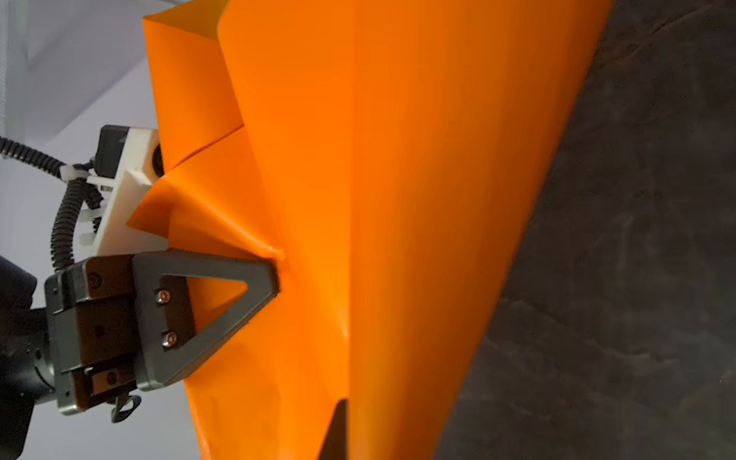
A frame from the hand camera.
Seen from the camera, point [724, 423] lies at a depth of 12.3 cm.
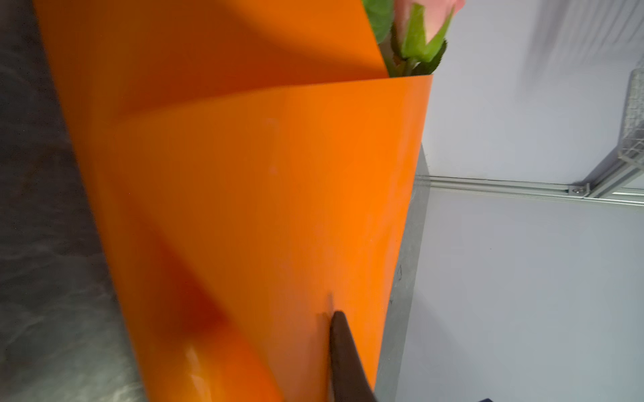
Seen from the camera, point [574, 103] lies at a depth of 39.1 cm.
